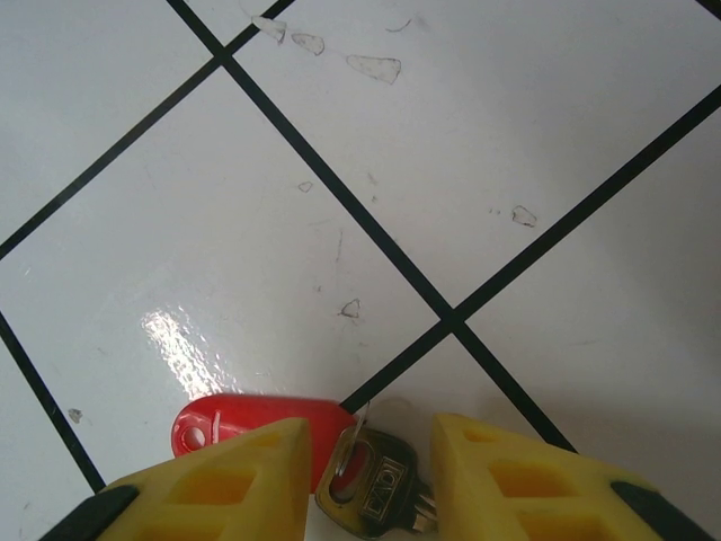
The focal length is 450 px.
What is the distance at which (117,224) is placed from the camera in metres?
0.127

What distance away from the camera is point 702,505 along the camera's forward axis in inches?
3.80

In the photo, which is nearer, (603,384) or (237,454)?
(237,454)

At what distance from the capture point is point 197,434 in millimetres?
113

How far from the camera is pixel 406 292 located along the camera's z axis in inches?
4.41

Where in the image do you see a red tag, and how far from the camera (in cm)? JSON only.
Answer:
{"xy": [249, 418], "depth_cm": 11.1}

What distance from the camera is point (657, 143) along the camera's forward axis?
108mm

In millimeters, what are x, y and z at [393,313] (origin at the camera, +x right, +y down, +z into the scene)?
(8, 10, 112)

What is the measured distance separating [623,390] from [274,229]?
94mm

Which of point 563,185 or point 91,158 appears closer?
point 563,185

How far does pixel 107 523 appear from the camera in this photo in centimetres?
5.7

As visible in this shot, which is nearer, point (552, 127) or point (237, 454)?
point (237, 454)

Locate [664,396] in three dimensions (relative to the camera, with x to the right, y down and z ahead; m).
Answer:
(0.069, 0.028, 0.100)

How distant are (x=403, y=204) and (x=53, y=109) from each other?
0.369ft

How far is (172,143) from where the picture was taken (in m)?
0.128

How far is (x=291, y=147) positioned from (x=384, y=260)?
1.62 inches

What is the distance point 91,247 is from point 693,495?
0.537 ft

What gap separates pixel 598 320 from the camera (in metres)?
0.104
